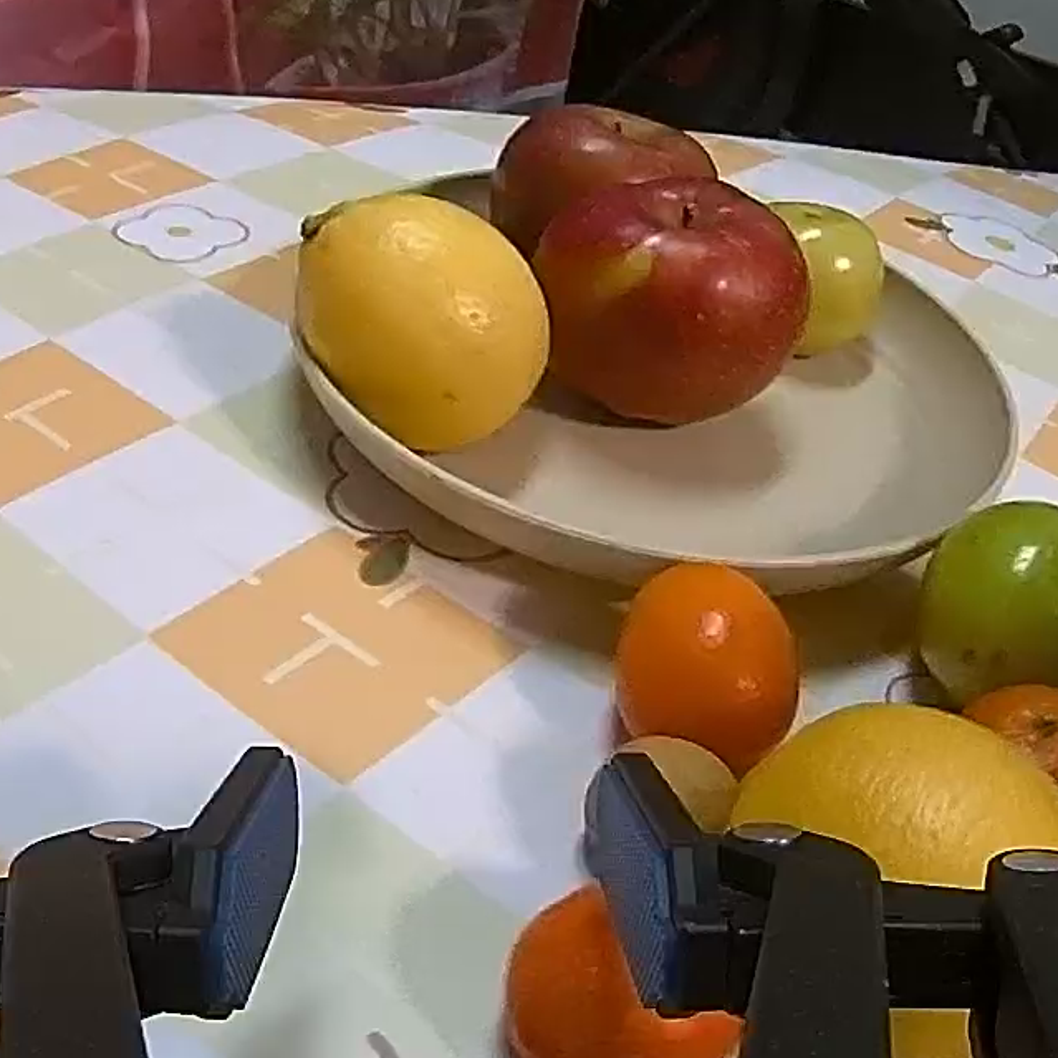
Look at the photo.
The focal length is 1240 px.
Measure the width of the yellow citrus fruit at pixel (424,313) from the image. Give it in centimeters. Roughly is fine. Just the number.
6
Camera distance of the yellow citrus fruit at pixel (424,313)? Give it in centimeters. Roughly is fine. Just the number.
27
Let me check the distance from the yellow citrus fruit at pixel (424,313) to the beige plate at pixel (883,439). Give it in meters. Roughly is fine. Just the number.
0.14
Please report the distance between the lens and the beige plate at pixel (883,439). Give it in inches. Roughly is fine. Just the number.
13
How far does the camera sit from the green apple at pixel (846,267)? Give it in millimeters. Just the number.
341
